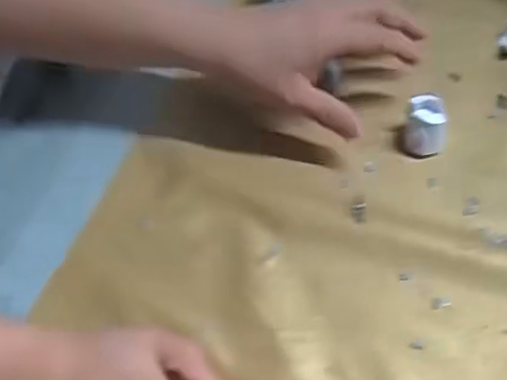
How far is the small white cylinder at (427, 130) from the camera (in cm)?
46.7
